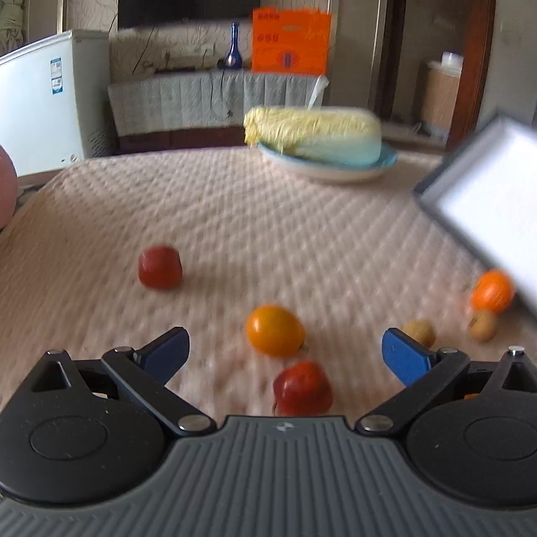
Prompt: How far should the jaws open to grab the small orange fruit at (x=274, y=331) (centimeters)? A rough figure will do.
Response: 4 cm

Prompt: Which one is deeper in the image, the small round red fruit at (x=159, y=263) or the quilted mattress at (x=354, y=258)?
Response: The quilted mattress

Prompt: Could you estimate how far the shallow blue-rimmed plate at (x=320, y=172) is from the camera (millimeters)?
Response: 374 mm

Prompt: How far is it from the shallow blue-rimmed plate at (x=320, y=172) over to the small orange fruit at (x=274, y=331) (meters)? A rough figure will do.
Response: 0.26 m

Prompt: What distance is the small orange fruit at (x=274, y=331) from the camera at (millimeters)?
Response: 173 mm

